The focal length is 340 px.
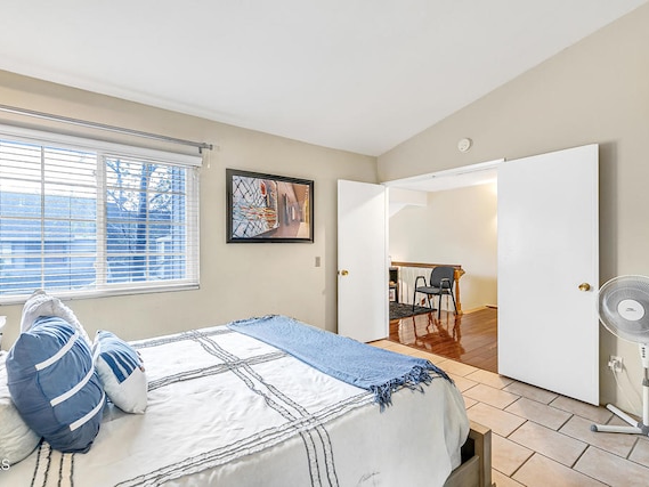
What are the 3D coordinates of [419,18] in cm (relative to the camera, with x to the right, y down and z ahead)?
(61, -145, 220)

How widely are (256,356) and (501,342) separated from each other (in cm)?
235

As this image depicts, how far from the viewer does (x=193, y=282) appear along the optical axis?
3.01 meters

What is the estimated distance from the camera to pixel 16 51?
211cm

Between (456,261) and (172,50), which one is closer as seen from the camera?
(172,50)

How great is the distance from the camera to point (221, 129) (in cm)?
316

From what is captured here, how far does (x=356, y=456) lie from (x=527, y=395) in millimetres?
2224

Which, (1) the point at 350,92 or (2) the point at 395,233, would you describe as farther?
(2) the point at 395,233

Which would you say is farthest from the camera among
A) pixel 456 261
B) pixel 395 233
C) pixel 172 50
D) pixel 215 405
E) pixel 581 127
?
pixel 395 233

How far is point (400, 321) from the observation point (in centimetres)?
521

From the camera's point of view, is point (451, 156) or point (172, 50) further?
point (451, 156)

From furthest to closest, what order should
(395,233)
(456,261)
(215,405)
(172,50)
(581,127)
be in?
(395,233), (456,261), (581,127), (172,50), (215,405)

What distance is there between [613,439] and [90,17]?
3963mm

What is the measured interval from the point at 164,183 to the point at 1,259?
3.87ft

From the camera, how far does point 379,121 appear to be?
3511 millimetres

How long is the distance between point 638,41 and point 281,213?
3.06 meters

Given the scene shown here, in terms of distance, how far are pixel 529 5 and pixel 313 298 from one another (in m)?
3.06

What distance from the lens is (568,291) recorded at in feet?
8.60

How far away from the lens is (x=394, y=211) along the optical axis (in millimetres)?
7696

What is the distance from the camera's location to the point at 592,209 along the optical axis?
248cm

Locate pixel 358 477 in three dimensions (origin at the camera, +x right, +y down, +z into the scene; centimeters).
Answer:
(12, 79, 115)

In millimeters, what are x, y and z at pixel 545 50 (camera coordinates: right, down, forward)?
(1740, -1516, 2671)

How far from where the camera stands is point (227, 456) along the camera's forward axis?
99cm
